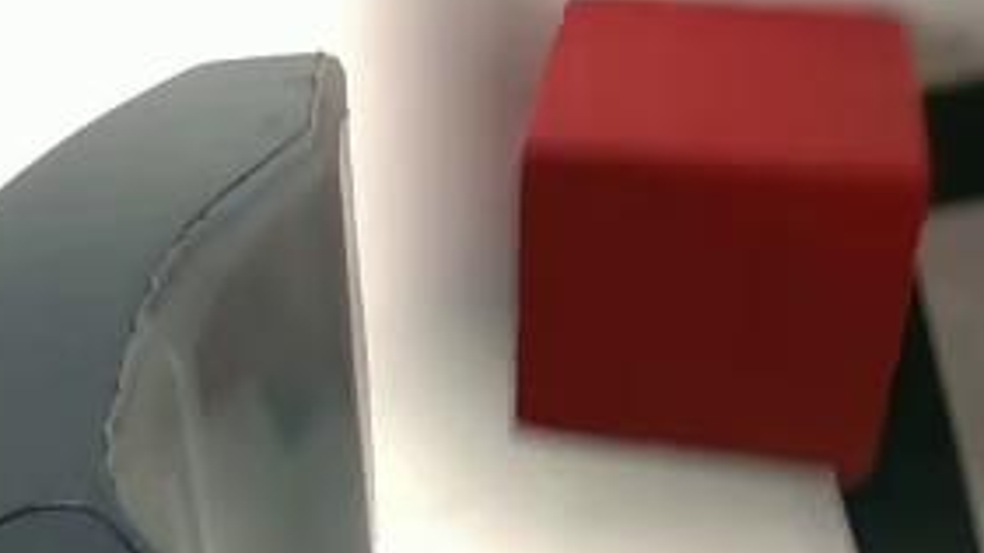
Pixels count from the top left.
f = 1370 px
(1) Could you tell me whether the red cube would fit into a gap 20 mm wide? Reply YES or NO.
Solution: NO
